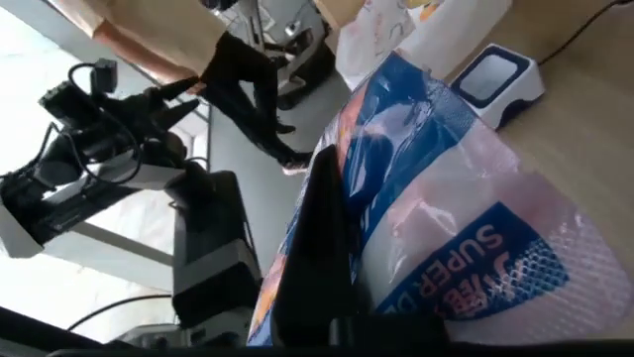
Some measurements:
[request] In terms of depth, which comes first from the camera: the point at column 160, row 143 or the point at column 517, row 79?
[reply] Closer: the point at column 517, row 79
[request] Next, the distance between the point at column 308, row 74 and the point at column 517, row 79. Round it.
[reply] They're about 180 cm apart.
[request] Estimate depth: the point at column 77, row 196. Round it.
[reply] The depth is 53 cm.
[request] Checking: how far is the point at column 95, row 263 from the point at column 455, row 31? Round it.
[reply] That's roughly 216 cm.
[request] The point at column 576, row 49 is how far from the camera? Round it.
[reply] The depth is 48 cm.
[request] The point at column 160, row 143 to the point at column 576, row 49, how far? Round it.
[reply] Roughly 67 cm.
[request] When you look at this picture and think about how far things are from the camera, which would you say is nearer, the point at column 455, row 31 or the point at column 95, row 263?
[reply] Going with the point at column 455, row 31.
